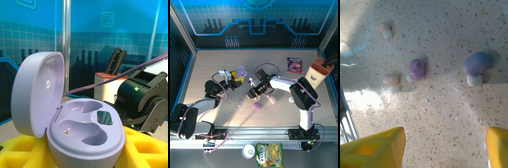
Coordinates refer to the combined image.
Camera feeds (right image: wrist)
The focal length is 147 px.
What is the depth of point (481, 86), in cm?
12.0
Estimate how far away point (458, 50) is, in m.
0.131
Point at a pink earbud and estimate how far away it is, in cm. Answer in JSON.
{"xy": [391, 80], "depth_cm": 17.4}
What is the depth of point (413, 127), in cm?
16.9
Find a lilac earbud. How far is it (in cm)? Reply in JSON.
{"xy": [477, 63], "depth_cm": 10.8}
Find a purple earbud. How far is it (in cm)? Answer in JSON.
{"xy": [417, 69], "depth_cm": 14.6}
